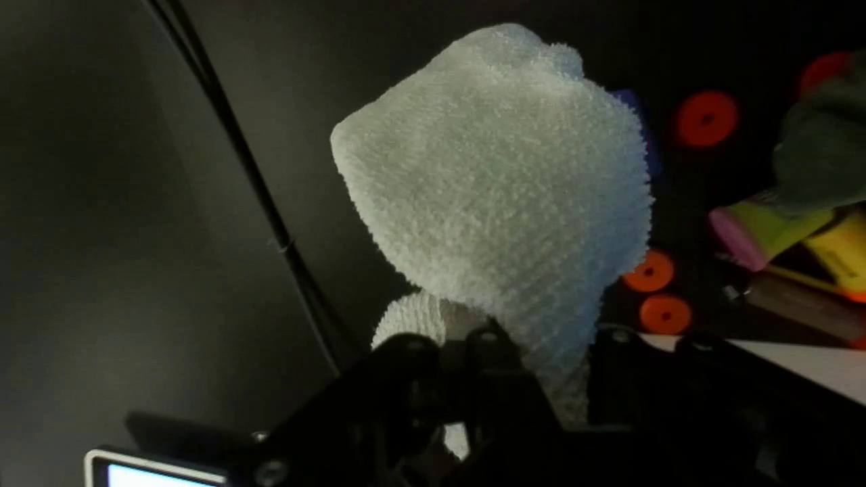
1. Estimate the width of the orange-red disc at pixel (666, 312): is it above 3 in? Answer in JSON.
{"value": false}
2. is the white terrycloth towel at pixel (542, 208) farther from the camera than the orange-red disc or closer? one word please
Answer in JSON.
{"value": "closer"}
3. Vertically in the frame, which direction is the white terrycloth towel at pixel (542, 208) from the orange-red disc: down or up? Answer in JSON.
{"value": "up"}
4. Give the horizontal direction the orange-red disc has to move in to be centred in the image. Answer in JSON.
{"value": "left"}
